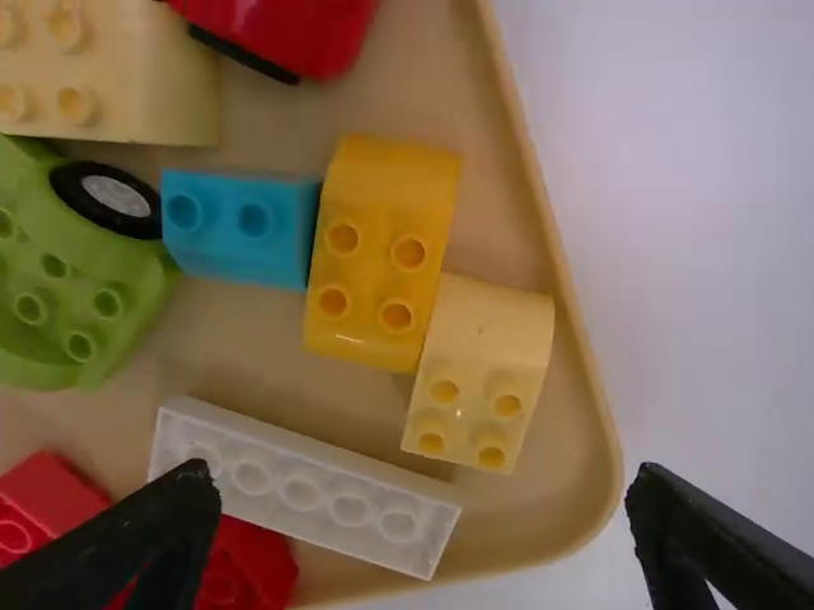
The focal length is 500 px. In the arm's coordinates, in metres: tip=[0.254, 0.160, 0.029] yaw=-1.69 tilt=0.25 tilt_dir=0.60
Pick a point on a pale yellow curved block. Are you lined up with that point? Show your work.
Pale yellow curved block: pixel (490, 336)
Spot straight below the gripper: (443, 406)
Offset right in the image: about 0.012 m
Offset up in the image: about 0.020 m
Image right, in the arm's axes = (cos(yaw), sin(yaw)) = (cos(-1.69), sin(-1.69)) = (-0.119, -0.993)
Image up, in the arm's axes = (-sin(yaw), cos(yaw)) = (0.993, -0.119)
Move = offset right * image right + offset up * image up = 0.012 * (-0.119, -0.993) + 0.020 * (0.993, -0.119) = (0.018, -0.014) m
Target = tip + move = (0.254, 0.160) + (0.018, -0.014) = (0.272, 0.146) m
Length of the move = sqrt(0.018^2 + (-0.014)^2) = 0.023 m
Lined up (within 0.02 m)? 0.023 >= 0.02, so no
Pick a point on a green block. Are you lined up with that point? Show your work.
Green block: pixel (83, 286)
Spot straight below the gripper: (443, 406)
Offset right in the image: about -0.095 m
Offset up in the image: about 0.031 m
Image right, in the arm's axes = (cos(yaw), sin(yaw)) = (cos(-1.69), sin(-1.69)) = (-0.119, -0.993)
Image up, in the arm's axes = (-sin(yaw), cos(yaw)) = (0.993, -0.119)
Move = offset right * image right + offset up * image up = -0.095 * (-0.119, -0.993) + 0.031 * (0.993, -0.119) = (0.042, 0.091) m
Target = tip + move = (0.254, 0.160) + (0.042, 0.091) = (0.296, 0.251) m
Length of the move = sqrt(0.042^2 + 0.091^2) = 0.100 m
Lined up (within 0.02 m)? 0.100 >= 0.02, so no
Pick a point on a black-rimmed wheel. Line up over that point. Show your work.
Black-rimmed wheel: pixel (111, 197)
Spot straight below the gripper: (443, 406)
Offset right in the image: about -0.088 m
Offset up in the image: about 0.053 m
Image right, in the arm's axes = (cos(yaw), sin(yaw)) = (cos(-1.69), sin(-1.69)) = (-0.119, -0.993)
Image up, in the arm's axes = (-sin(yaw), cos(yaw)) = (0.993, -0.119)
Move = offset right * image right + offset up * image up = -0.088 * (-0.119, -0.993) + 0.053 * (0.993, -0.119) = (0.063, 0.081) m
Target = tip + move = (0.254, 0.160) + (0.063, 0.081) = (0.317, 0.241) m
Length of the move = sqrt(0.063^2 + 0.081^2) = 0.103 m
Lined up already (within 0.02 m)? 0.103 >= 0.02, so no
